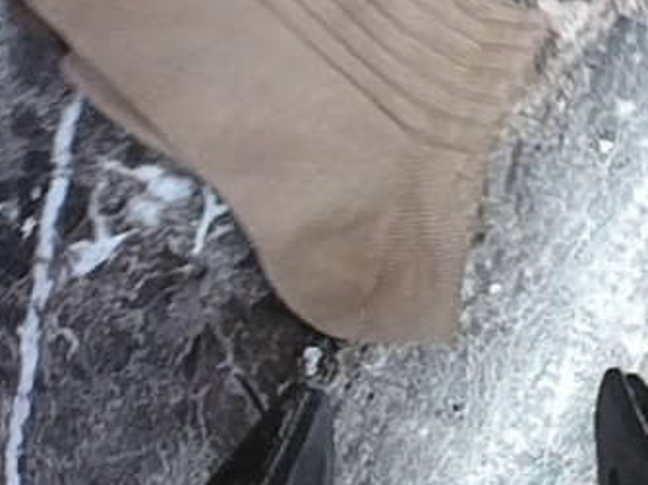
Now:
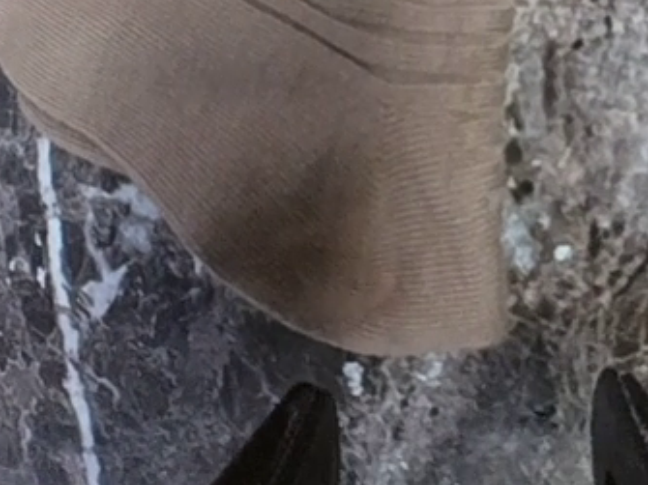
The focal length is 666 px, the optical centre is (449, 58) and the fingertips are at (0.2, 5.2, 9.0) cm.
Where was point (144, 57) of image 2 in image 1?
[219, 71]
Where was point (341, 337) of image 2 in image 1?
[322, 321]
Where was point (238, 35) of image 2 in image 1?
[305, 77]
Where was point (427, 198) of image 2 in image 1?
[422, 227]
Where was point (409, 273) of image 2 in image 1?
[393, 280]
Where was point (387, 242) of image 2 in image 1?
[380, 254]
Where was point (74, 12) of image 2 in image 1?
[159, 14]
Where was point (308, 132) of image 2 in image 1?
[343, 162]
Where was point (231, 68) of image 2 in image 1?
[292, 99]
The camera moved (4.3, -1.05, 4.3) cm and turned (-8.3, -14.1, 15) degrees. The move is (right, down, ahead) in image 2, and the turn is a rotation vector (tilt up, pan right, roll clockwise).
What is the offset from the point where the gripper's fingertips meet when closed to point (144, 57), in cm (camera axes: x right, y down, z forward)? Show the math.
Same point in image 1: (219, 71)
Lens distortion: noticeable, but triangulation still works here
Corrected for the turn = (219, 71) rotated by (8.3, 14.1, -15) degrees = (388, 12)
Parallax in x = 388 - 144 = 244 px
Pixels from centre = 388 - 449 = -61 px
Depth = (focal length * move right - pixels from centre * move ahead) / parallax = (666 * 4.3 - (-61) * 4.3) / 244 = (2863.8 - (-262.3)) / 244 = 3126.1 / 244 = 12.8 cm
Right of the camera ≈ -6.3 cm
Down from the camera ≈ 0.0 cm
Offset = (right, down, depth) - fingertips = (-6.3, 0.0, 12.8) - (0.2, 5.2, 9.0) = (-6.5, -5.2, 3.8) cm
Would closing now pinch that exact spot? no
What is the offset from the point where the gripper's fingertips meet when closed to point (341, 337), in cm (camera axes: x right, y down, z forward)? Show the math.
Same point in image 1: (322, 321)
Lens distortion: noticeable, but triangulation still works here
Corrected for the turn = (322, 321) rotated by (8.3, 14.1, -15) degrees = (544, 216)
Parallax in x = 544 - 341 = 203 px
Pixels from centre = 544 - 449 = 95 px
Depth = (focal length * move right - pixels from centre * move ahead) / parallax = (666 * 4.3 - 95 * 4.3) / 203 = (2863.8 - 408.5) / 203 = 2455.3 / 203 = 12.1 cm
Right of the camera ≈ -2.1 cm
Down from the camera ≈ 5.4 cm
Offset = (right, down, depth) - fingertips = (-2.1, 5.4, 12.1) - (0.2, 5.2, 9.0) = (-2.3, 0.2, 3.1) cm
Would closing now pinch that exact spot? no
